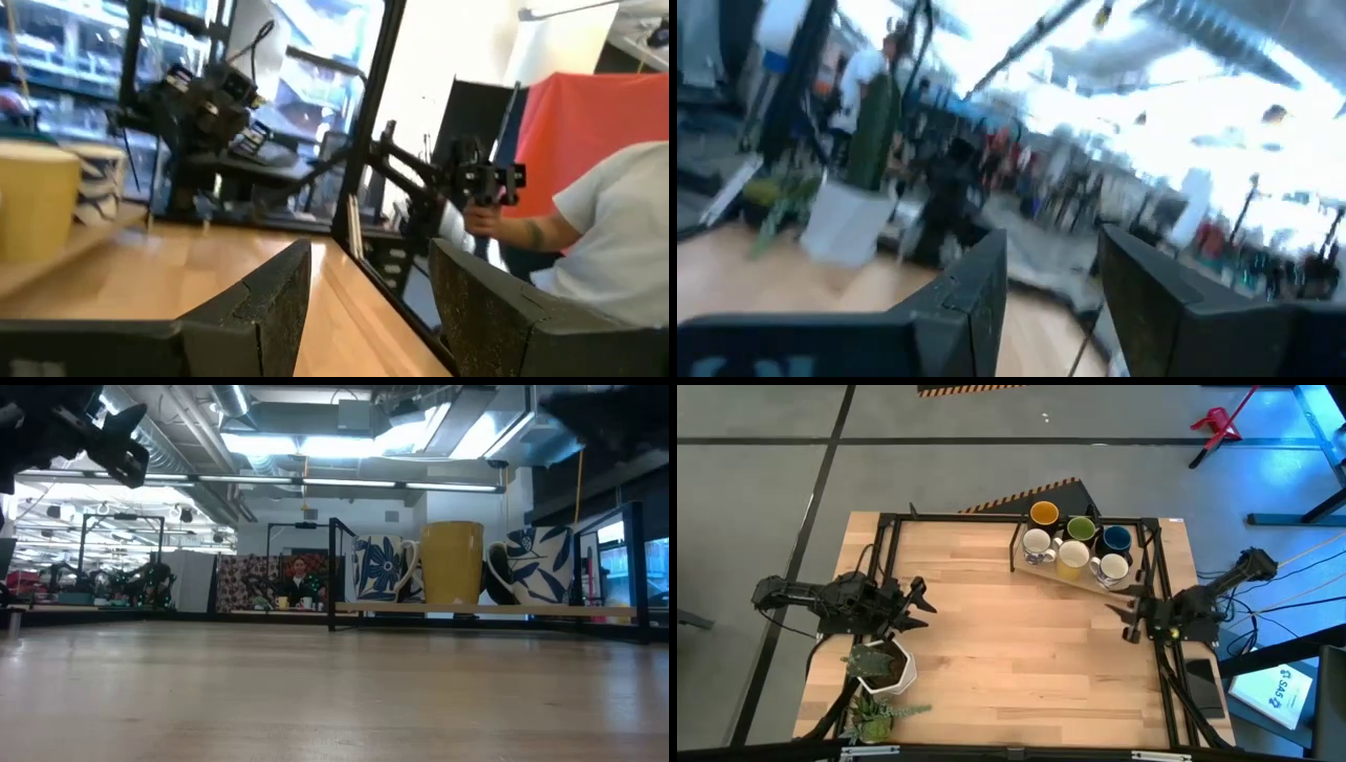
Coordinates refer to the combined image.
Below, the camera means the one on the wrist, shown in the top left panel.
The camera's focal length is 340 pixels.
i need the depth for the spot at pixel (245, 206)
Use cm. Depth: 86 centimetres.
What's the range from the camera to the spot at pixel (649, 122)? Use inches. About 78 inches from the camera.
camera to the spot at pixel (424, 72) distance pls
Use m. I'd estimate 3.65 metres.
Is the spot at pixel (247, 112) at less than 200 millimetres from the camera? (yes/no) No
